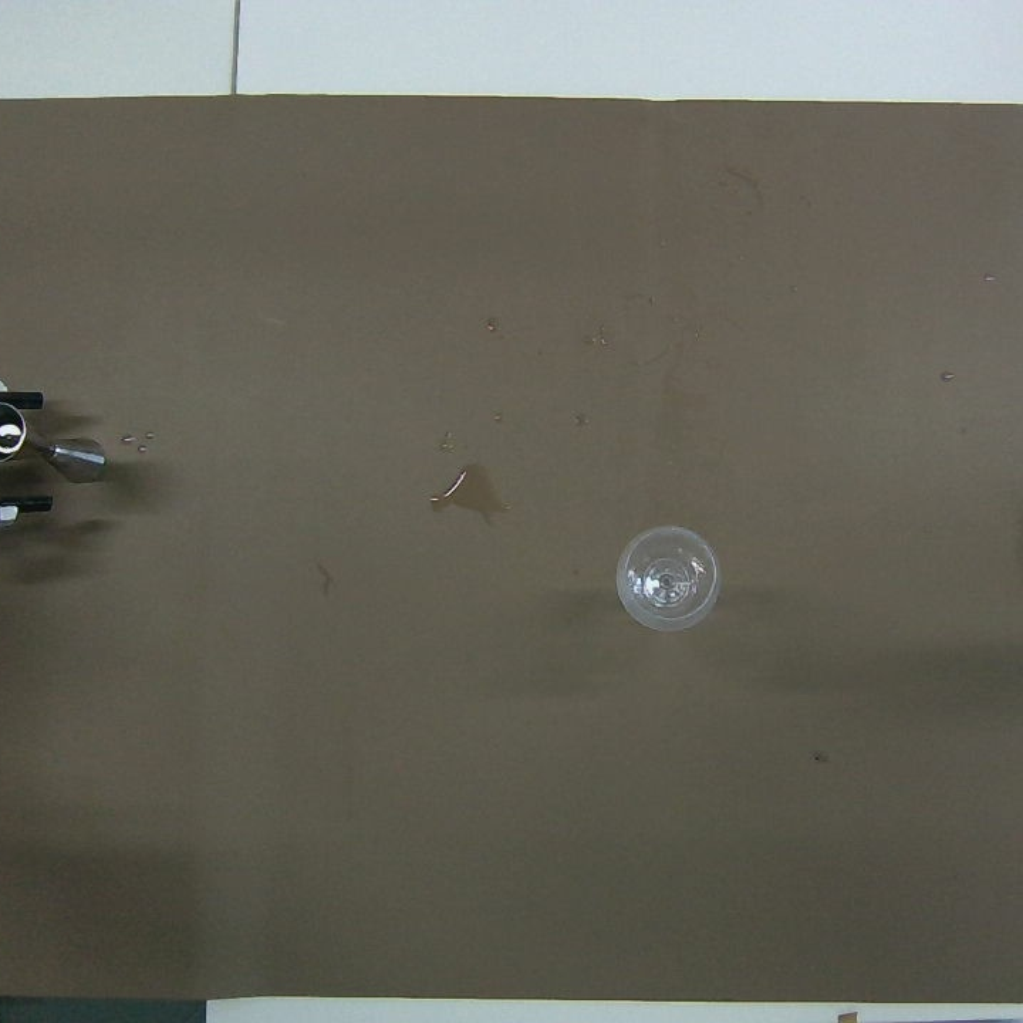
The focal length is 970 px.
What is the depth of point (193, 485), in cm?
85.2
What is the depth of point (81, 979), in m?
0.807
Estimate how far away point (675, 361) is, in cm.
87.5
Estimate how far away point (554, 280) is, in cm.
88.2
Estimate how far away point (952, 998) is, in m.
0.813
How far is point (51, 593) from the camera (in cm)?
84.7
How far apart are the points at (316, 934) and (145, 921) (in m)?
0.141
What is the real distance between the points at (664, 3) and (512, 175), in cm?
22.2
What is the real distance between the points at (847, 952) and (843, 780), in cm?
14.0
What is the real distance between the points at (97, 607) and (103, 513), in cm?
8.2
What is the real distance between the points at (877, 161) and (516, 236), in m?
0.337
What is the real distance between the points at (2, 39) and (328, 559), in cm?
59.0
